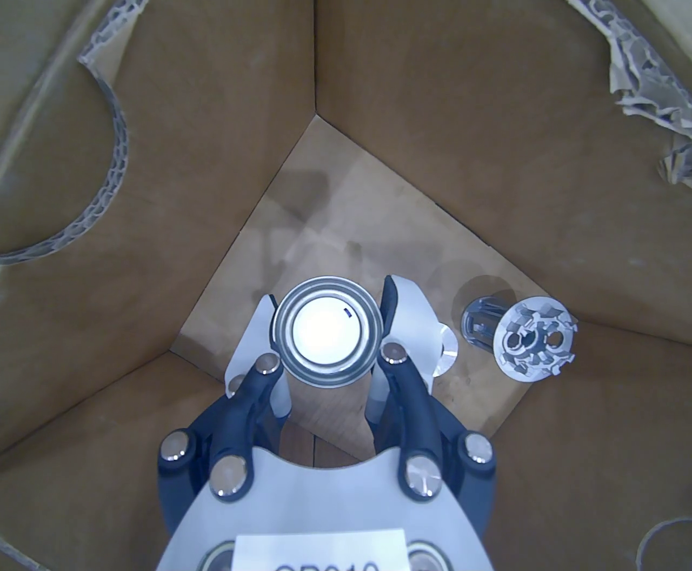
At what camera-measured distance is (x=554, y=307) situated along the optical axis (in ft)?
0.523

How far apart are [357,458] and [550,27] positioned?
28.6 centimetres

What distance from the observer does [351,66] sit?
0.413 ft

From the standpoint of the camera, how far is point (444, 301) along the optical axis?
0.721 feet

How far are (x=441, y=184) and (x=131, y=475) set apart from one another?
237 mm

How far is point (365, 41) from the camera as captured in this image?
10.7 cm

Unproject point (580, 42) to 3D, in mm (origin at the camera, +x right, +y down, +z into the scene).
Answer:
(68, -68, 62)

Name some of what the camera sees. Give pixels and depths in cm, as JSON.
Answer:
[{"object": "box floor", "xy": [335, 206], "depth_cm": 20.7}, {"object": "upright round metal can", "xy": [327, 337], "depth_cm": 10.2}, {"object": "flanged metal hub", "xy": [520, 335], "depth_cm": 16.7}]

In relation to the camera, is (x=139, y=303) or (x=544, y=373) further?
(x=544, y=373)

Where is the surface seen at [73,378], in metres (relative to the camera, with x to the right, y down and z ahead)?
(-0.120, 0.042, 0.115)

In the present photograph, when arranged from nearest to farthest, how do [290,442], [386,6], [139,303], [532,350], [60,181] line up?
[60,181], [386,6], [139,303], [532,350], [290,442]

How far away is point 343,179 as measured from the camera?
0.205 metres

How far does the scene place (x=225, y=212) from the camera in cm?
16.1

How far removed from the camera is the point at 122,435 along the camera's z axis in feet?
0.434

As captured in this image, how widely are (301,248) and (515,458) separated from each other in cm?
24.8

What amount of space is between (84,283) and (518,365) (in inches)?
9.08

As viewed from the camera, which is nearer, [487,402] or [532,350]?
[532,350]

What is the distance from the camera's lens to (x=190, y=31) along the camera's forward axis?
68mm
